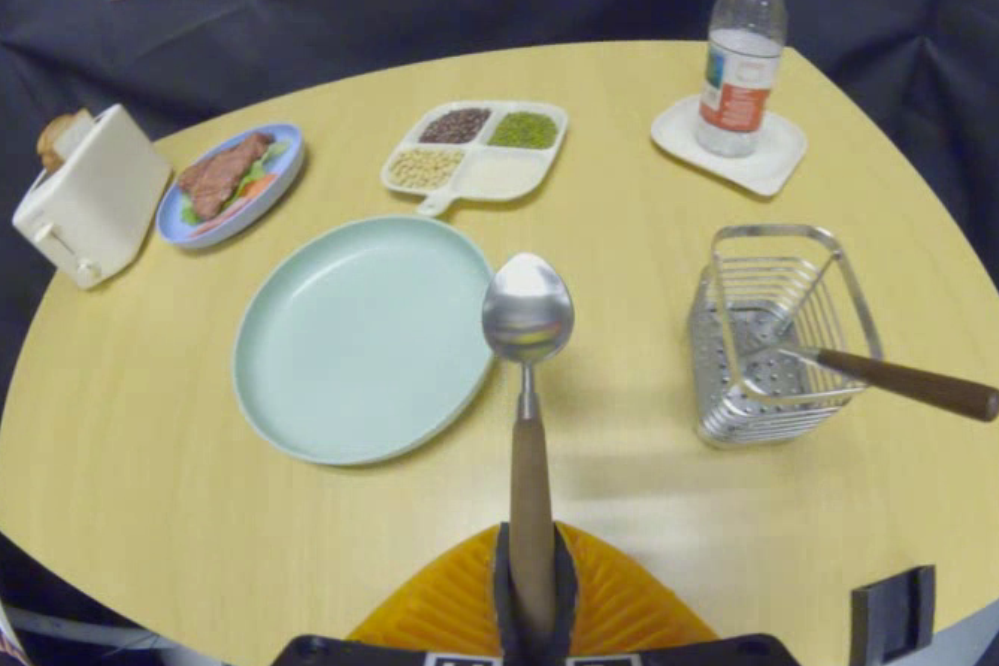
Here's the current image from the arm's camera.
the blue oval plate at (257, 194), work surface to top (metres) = 0.037
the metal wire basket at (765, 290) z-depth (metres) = 0.281
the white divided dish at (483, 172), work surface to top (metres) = 0.018
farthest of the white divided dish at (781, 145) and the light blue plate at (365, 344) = white divided dish
